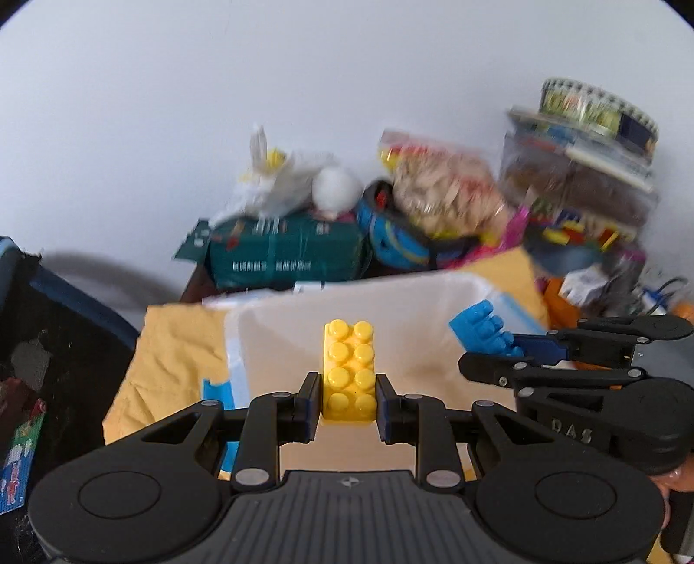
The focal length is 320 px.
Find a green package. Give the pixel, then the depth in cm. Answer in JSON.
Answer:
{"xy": [282, 256], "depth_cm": 49.9}

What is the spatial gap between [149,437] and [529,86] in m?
0.81

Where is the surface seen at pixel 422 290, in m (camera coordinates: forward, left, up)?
(0.308, -0.073, 0.018)

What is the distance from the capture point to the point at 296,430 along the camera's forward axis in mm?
93

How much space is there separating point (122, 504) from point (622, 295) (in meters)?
0.54

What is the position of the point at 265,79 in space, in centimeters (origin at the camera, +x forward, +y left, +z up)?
(47.2, 15.0, 42.4)

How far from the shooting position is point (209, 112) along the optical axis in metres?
0.49

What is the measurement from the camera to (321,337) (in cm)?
29.3

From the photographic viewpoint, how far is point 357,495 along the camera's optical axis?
5.5cm

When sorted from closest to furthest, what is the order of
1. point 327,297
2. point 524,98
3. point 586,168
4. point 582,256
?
1. point 327,297
2. point 586,168
3. point 582,256
4. point 524,98

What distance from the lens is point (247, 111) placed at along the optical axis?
507mm

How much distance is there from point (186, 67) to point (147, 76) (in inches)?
3.39

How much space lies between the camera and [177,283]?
0.71 meters

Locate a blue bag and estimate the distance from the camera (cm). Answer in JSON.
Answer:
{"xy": [399, 243], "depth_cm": 51.8}

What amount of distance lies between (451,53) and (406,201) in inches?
13.50

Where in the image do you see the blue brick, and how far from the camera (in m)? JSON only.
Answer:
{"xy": [484, 330], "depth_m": 0.171}

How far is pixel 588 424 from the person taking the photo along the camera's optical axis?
0.267 feet

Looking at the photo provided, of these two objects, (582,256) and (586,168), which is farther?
(582,256)

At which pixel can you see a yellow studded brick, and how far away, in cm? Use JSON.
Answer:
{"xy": [349, 369], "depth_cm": 12.7}

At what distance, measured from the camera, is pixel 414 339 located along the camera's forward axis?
347 millimetres

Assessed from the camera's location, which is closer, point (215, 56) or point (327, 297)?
point (327, 297)

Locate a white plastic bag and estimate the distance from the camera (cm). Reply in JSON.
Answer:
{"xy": [278, 182], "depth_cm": 47.1}

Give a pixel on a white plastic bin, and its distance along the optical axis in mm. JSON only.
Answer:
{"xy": [417, 304], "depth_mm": 316}
